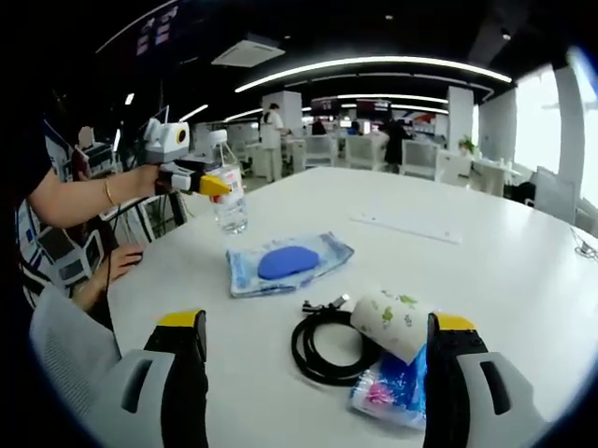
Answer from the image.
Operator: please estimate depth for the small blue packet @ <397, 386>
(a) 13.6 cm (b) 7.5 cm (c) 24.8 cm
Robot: a
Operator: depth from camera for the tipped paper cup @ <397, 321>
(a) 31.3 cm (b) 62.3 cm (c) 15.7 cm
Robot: c
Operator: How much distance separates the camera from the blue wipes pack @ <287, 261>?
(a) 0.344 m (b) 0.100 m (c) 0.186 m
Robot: a
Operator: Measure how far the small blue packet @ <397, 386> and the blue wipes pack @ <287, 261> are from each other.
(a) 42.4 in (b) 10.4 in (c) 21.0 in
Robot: b
